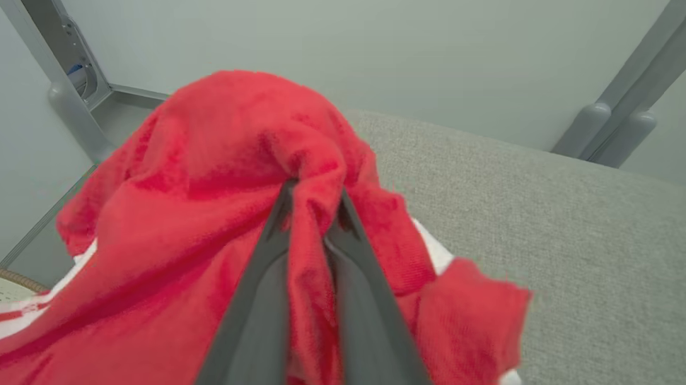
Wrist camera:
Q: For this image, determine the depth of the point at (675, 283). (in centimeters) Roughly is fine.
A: 22 cm
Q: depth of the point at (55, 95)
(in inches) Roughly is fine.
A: 18 in
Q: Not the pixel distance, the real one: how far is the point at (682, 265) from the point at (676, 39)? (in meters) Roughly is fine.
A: 0.37 m
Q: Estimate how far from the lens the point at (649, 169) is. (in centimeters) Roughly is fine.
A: 59 cm
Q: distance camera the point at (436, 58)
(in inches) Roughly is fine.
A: 21 in
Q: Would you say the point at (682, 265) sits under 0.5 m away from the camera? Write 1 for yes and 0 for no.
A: 1
